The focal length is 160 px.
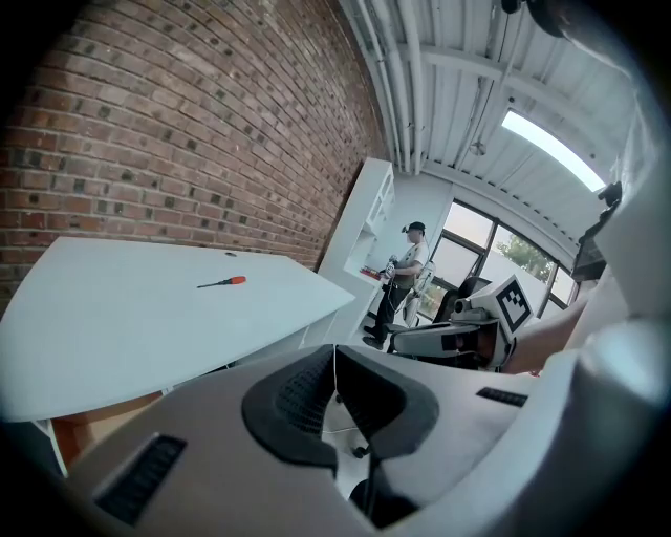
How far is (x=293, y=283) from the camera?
713mm

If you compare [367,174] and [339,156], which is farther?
[367,174]

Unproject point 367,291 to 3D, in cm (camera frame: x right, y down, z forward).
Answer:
(31.9, 21.0, 146.2)

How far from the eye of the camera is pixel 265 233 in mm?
941

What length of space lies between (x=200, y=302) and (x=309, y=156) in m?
1.05

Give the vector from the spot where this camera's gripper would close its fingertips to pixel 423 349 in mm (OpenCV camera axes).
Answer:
(95, 40, 47)

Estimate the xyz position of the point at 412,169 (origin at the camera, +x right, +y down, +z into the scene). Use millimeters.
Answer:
(1323, -1667, 2244)

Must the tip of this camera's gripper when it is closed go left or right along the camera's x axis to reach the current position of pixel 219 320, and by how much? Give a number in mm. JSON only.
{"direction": "left", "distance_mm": 268}

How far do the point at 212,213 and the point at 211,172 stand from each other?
184mm

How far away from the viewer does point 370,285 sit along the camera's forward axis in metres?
1.45

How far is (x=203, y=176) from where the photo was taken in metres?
0.50

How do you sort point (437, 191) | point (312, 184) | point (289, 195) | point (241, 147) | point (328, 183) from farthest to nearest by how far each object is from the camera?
point (437, 191), point (328, 183), point (312, 184), point (289, 195), point (241, 147)

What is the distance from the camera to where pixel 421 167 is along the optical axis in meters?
2.24

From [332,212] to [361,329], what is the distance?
160.4cm

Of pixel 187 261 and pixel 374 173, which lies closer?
pixel 187 261

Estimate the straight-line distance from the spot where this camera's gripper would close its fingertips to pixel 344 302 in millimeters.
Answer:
661

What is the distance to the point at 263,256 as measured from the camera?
0.92 m

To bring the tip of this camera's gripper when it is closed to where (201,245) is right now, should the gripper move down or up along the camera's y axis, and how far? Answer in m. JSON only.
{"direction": "up", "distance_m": 0.162}

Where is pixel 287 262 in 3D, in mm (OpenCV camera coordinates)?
(-297, -39, 1009)

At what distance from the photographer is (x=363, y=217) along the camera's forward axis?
146.8 cm

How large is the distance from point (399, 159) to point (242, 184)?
2456mm

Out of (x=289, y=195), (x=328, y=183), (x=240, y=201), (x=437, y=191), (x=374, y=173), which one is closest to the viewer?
(x=240, y=201)

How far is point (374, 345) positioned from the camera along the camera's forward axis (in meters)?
1.85

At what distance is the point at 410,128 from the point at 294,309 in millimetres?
2378

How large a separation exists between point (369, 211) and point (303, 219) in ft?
2.13

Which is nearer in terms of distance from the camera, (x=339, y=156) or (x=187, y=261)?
(x=187, y=261)

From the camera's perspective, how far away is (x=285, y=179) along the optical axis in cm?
87.5
